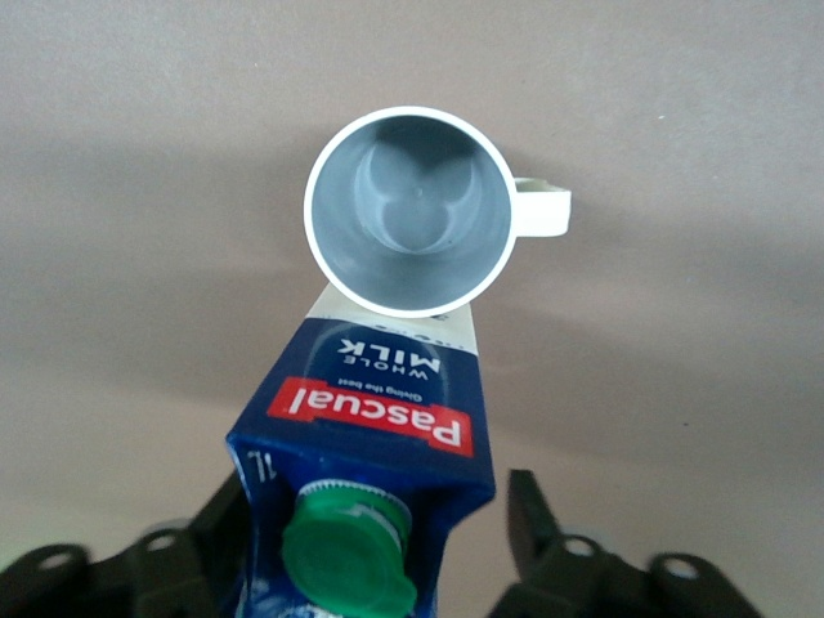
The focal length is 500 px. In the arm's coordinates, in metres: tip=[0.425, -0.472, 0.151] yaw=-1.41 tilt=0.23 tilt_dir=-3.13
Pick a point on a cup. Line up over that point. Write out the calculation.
Cup: pixel (416, 206)
Going straight down, the gripper lands at: (384, 503)
Gap right in the image ≈ 0.006 m
Gap up in the image ≈ 0.080 m
Image right, in the arm's axes = (cos(yaw), sin(yaw)) = (cos(-1.41), sin(-1.41)) = (0.160, -0.987)
Image up, in the arm's axes = (-sin(yaw), cos(yaw)) = (0.987, 0.160)
Move = gap right × image right + gap up × image up = 0.006 × (0.160, -0.987) + 0.080 × (0.987, 0.160) = (0.080, 0.007) m
Target = tip + move = (0.425, -0.472) + (0.080, 0.007) = (0.505, -0.465) m
Distance to move = √(0.080² + 0.007²) = 0.080 m
Lined up before the move (within 0.02 m)? 0.080 ≥ 0.02, so no
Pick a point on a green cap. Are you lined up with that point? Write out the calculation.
Green cap: pixel (348, 531)
Going straight down, the gripper lands at: (384, 503)
Gap right in the image ≈ -0.004 m
Gap up in the image ≈ 0.025 m, after correcting for the viewing angle (in raw pixels, the point is below the landing spot)
Image right, in the arm's axes = (cos(yaw), sin(yaw)) = (cos(-1.41), sin(-1.41)) = (0.160, -0.987)
Image up, in the arm's axes = (-sin(yaw), cos(yaw)) = (0.987, 0.160)
Move = gap right × image right + gap up × image up = -0.004 × (0.160, -0.987) + 0.025 × (0.987, 0.160) = (0.024, 0.008) m
Target = tip + move = (0.425, -0.472) + (0.024, 0.008) = (0.449, -0.464) m
Distance to move = √(0.024² + 0.008²) = 0.025 m
Lined up (within 0.02 m)? 0.025 ≥ 0.02, so no
